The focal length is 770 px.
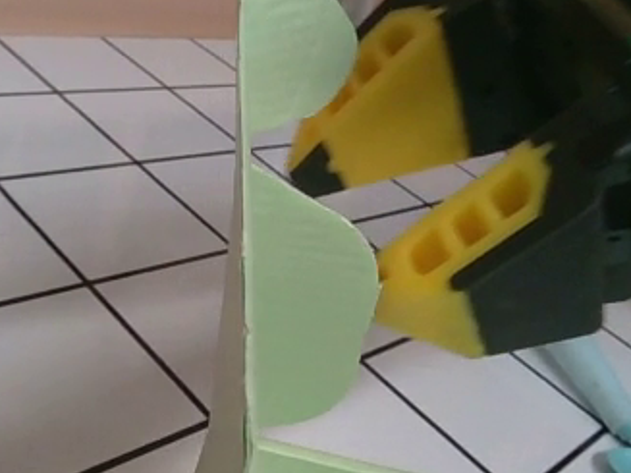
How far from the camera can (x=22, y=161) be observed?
1.445 feet

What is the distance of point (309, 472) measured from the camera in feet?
0.81

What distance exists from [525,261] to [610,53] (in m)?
0.05

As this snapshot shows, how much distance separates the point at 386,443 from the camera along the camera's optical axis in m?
0.34

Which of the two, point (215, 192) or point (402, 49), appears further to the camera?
point (215, 192)

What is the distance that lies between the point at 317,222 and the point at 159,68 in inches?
19.63

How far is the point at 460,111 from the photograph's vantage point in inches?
9.63

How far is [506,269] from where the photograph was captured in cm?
18.1

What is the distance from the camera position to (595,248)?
0.606 feet

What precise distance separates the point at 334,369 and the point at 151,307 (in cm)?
17.9

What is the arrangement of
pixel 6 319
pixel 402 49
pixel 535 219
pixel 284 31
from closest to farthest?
pixel 284 31
pixel 535 219
pixel 402 49
pixel 6 319

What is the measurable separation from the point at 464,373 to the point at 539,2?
242 millimetres

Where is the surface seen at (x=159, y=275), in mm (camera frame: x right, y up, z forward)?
(-82, -20, 391)

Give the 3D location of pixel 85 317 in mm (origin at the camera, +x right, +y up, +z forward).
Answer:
(-106, -37, 343)

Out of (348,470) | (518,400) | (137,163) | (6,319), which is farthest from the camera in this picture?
(137,163)

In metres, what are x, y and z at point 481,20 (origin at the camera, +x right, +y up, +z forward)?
(0.045, 0.060, 0.225)

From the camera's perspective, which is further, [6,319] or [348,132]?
[6,319]

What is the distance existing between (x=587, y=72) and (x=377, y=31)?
0.212 ft

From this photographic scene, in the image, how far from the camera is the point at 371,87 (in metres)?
0.23

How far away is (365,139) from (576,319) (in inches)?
3.17

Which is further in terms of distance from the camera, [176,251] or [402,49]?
[176,251]

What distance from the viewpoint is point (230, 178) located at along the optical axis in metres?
0.51

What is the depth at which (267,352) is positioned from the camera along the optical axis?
197mm
